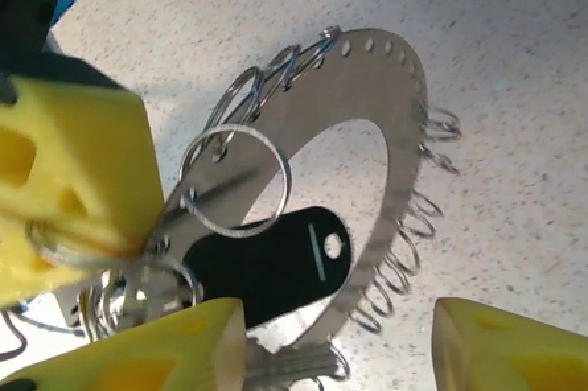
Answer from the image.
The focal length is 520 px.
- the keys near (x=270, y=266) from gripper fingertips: 3.5 cm.
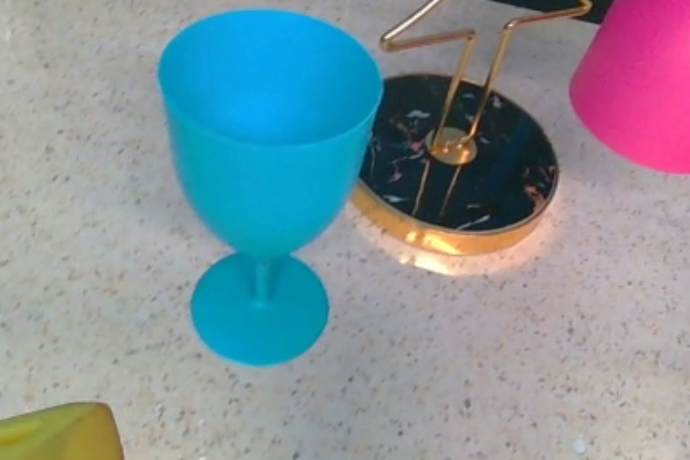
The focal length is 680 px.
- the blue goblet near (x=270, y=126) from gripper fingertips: 22.8 cm.
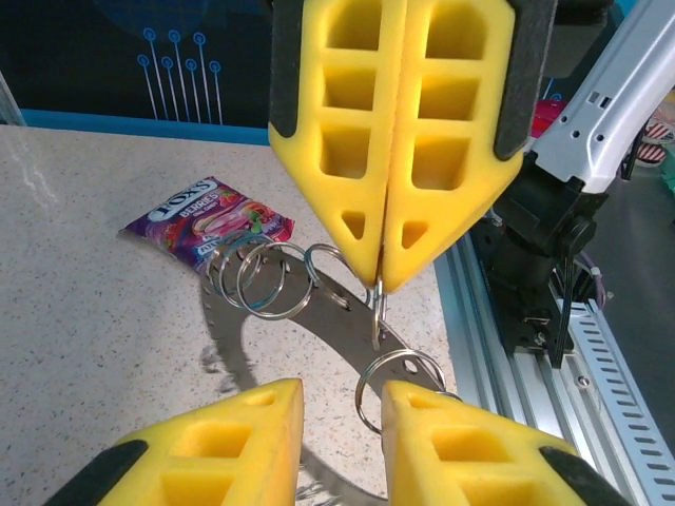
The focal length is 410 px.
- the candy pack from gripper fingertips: 40.2 cm.
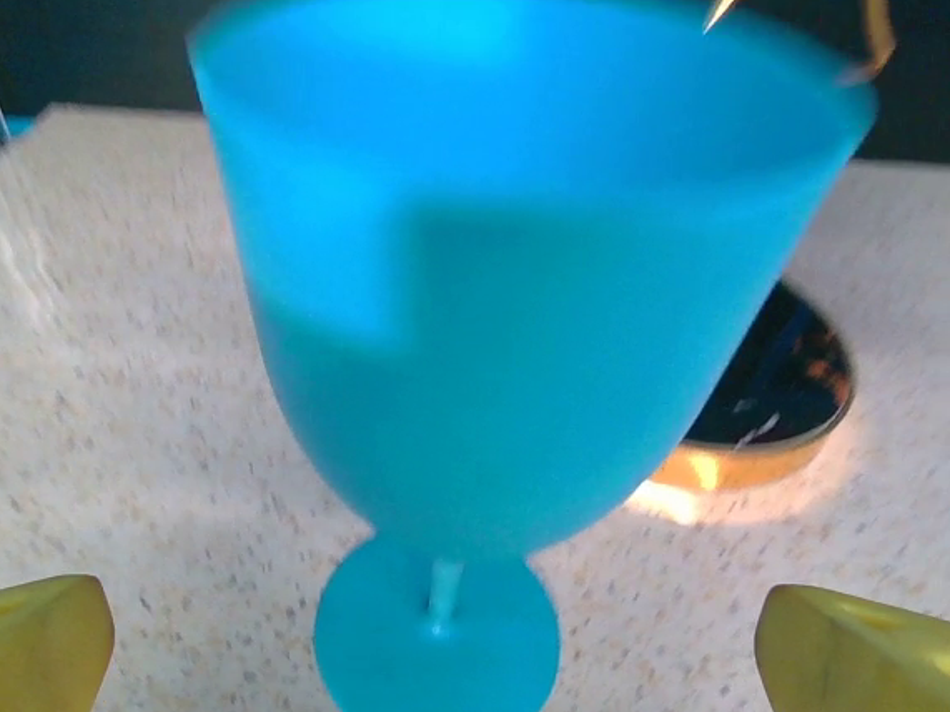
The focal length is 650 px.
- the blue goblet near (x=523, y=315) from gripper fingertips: 5.1 cm.
